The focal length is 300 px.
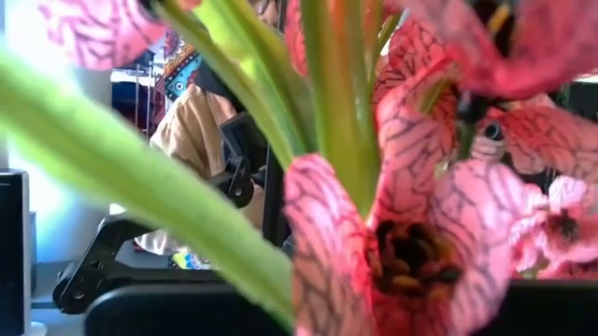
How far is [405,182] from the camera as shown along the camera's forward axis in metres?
0.082
